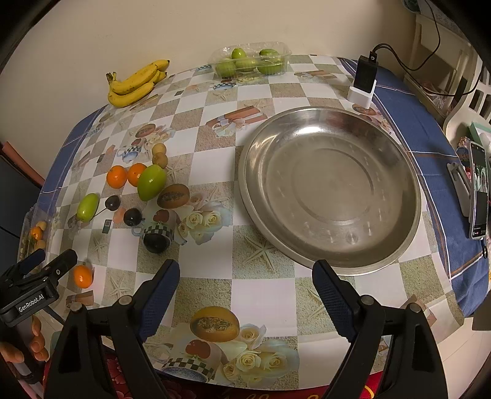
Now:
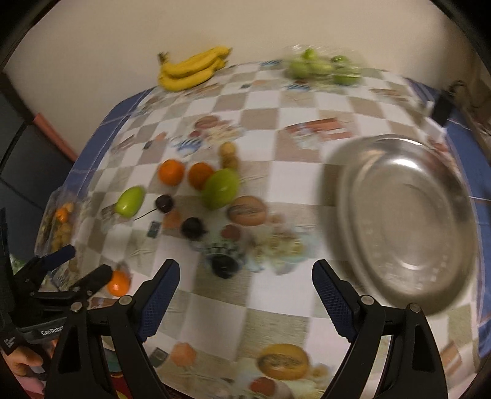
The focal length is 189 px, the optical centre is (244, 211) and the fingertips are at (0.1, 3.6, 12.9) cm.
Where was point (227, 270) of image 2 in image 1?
[160, 247]
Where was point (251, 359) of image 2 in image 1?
[186, 323]
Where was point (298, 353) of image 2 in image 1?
[226, 315]
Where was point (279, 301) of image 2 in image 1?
[203, 267]
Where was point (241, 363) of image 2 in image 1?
[178, 328]
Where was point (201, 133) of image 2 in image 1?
[141, 140]
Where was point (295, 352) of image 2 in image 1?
[223, 314]
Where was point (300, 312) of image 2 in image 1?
[222, 275]
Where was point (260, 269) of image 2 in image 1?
[185, 242]
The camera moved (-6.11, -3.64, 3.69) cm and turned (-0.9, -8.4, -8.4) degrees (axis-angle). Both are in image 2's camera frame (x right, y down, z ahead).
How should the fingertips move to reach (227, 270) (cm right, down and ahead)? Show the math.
In image 1: (160, 247)
Lens distortion: too large to triangulate
Depth by eye ≈ 18.0 cm
Right of the camera ≈ -1.7 cm
Down from the camera ≈ 5.9 cm
Offset = (right, down, depth) − fingertips = (-1.7, 5.9, 18.0) − (0.1, 3.6, 12.9) = (-1.8, 2.3, 5.1) cm
Would the fingertips close on that exact spot? no
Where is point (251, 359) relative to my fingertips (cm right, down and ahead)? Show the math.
In image 1: (186, 323)
Lens distortion: too large to triangulate
Depth by eye ≈ 14.6 cm
Right of the camera ≈ 0.7 cm
Down from the camera ≈ 14.8 cm
Offset = (right, down, depth) − fingertips = (0.7, 14.8, 14.6) − (0.1, 3.6, 12.9) = (0.6, 11.2, 1.7) cm
Would the fingertips close on that exact spot? no
